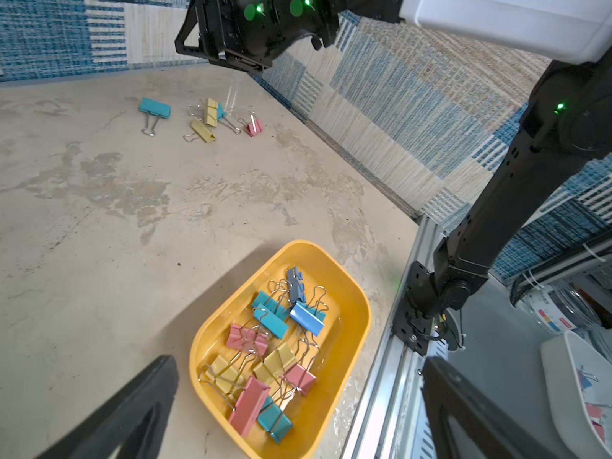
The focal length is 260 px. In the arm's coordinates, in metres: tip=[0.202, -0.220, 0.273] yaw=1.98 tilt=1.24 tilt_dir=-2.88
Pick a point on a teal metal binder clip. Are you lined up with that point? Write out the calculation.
Teal metal binder clip: pixel (274, 421)
Spot straight below the gripper: (204, 437)
Gap right in the image ≈ 0.070 m
Gap up in the image ≈ 0.014 m
Image right, in the arm's axes = (cos(yaw), sin(yaw)) = (cos(1.98), sin(1.98)) = (-0.398, 0.917)
Image up, in the arm's axes = (-sin(yaw), cos(yaw)) = (-0.917, -0.398)
Move = gap right · image right + gap up · image up = 0.070 · (-0.398, 0.917) + 0.014 · (-0.917, -0.398) = (-0.041, 0.059) m
Goal = tip + move = (0.202, -0.220) + (-0.041, 0.059) = (0.161, -0.161) m
Length of the move = √((-0.041)² + 0.059²) = 0.072 m
Lined up (within 0.02 m)? 0.072 ≥ 0.02, so no
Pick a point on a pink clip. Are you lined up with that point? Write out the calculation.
Pink clip: pixel (241, 337)
Spot straight below the gripper: (204, 437)
Gap right in the image ≈ 0.020 m
Gap up in the image ≈ 0.094 m
Image right, in the arm's axes = (cos(yaw), sin(yaw)) = (cos(1.98), sin(1.98)) = (-0.398, 0.917)
Image up, in the arm's axes = (-sin(yaw), cos(yaw)) = (-0.917, -0.398)
Move = gap right · image right + gap up · image up = 0.020 · (-0.398, 0.917) + 0.094 · (-0.917, -0.398) = (-0.094, -0.019) m
Goal = tip + move = (0.202, -0.220) + (-0.094, -0.019) = (0.108, -0.239) m
Length of the move = √((-0.094)² + (-0.019)²) = 0.096 m
Lined up (within 0.02 m)? 0.096 ≥ 0.02, so no
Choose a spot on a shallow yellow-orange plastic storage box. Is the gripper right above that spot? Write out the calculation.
Shallow yellow-orange plastic storage box: pixel (340, 340)
Spot straight below the gripper: (204, 437)
Gap right in the image ≈ 0.165 m
Gap up in the image ≈ 0.109 m
Image right, in the arm's axes = (cos(yaw), sin(yaw)) = (cos(1.98), sin(1.98)) = (-0.398, 0.917)
Image up, in the arm's axes = (-sin(yaw), cos(yaw)) = (-0.917, -0.398)
Move = gap right · image right + gap up · image up = 0.165 · (-0.398, 0.917) + 0.109 · (-0.917, -0.398) = (-0.166, 0.108) m
Goal = tip + move = (0.202, -0.220) + (-0.166, 0.108) = (0.036, -0.112) m
Length of the move = √((-0.166)² + 0.108²) = 0.198 m
Lined up (within 0.02 m)? 0.198 ≥ 0.02, so no
